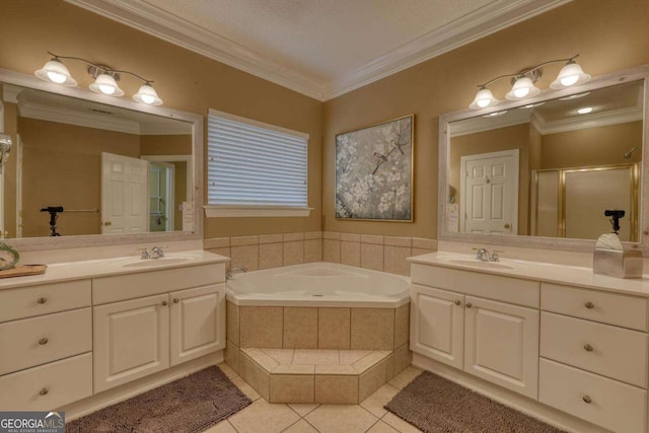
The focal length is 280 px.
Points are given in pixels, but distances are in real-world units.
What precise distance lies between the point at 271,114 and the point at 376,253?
68.6 inches

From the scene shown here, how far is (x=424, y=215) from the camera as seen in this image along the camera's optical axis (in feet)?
8.24

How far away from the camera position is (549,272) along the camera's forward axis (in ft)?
5.32

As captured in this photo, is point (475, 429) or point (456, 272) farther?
point (456, 272)

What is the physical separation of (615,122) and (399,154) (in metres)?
1.41

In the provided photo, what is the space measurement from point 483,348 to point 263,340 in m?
1.41

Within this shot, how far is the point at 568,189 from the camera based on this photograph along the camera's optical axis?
182 cm

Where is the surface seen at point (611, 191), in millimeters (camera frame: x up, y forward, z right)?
(151, 1690, 1709)

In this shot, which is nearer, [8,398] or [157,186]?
[8,398]

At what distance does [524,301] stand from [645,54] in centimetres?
154

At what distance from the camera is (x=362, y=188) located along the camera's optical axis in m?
2.92

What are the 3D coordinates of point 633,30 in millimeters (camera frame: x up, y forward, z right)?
(1052, 1612, 1750)

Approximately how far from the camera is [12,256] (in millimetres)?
1642

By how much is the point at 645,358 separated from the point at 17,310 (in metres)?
2.89

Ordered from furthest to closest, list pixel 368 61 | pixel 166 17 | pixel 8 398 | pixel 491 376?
pixel 368 61, pixel 166 17, pixel 491 376, pixel 8 398

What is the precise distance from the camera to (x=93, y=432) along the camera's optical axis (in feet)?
4.76

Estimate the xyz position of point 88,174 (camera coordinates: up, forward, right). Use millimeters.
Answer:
(282, 1930, -1600)

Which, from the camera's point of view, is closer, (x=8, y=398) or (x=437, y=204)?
(x=8, y=398)

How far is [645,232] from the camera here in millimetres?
1583

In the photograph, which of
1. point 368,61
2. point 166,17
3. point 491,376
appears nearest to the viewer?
point 491,376

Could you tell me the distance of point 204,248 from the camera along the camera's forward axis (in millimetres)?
2422

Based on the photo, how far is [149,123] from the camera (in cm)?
217

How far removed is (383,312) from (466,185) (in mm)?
1199
